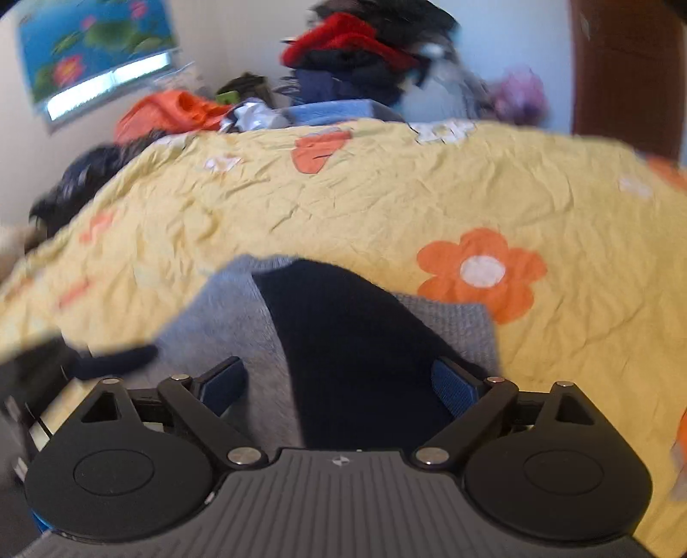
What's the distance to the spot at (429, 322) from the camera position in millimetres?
about 169 millimeters
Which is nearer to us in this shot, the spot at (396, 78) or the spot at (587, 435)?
the spot at (587, 435)
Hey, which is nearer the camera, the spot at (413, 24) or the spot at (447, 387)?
the spot at (447, 387)
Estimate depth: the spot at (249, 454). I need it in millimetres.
about 57 millimeters
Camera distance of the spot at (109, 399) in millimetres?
about 70 millimeters
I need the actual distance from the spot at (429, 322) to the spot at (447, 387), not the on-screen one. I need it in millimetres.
about 62 millimeters
